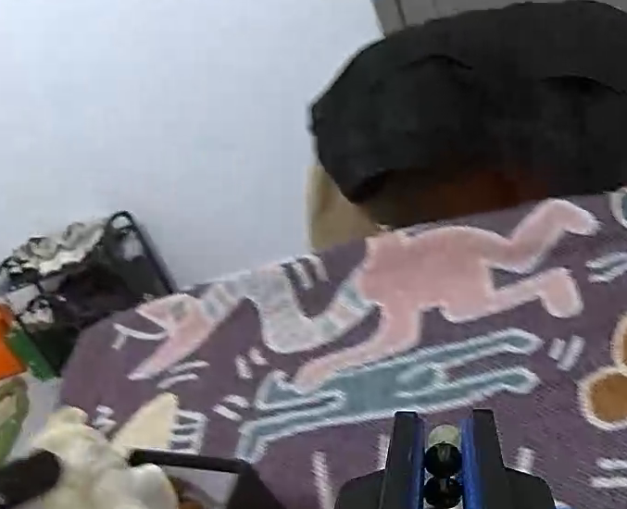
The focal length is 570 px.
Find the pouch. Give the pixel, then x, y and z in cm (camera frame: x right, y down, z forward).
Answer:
[100,490], at (-10.8, 10.9, 24.6)

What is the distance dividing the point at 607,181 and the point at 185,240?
5.547 feet

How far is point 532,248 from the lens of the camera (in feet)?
1.491

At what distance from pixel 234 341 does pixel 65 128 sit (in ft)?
5.428

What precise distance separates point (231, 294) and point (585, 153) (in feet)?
1.326

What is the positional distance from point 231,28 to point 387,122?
117.1cm

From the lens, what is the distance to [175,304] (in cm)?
59.0

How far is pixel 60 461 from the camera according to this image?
0.240 meters

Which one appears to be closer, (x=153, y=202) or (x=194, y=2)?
(x=194, y=2)

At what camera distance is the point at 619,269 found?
1.324 feet

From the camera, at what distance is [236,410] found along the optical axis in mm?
448

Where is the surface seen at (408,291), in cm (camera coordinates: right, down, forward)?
(8.2, 3.2, 48.5)

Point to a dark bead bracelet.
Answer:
(440, 499)

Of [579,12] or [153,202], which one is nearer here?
[579,12]

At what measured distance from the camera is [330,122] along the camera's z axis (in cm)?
70.0

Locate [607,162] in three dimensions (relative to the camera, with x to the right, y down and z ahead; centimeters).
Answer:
(31.2, -10.4, 55.2)

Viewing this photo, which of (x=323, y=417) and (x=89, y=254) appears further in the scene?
(x=89, y=254)

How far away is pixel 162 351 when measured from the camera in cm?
56.4

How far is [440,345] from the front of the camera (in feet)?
1.377
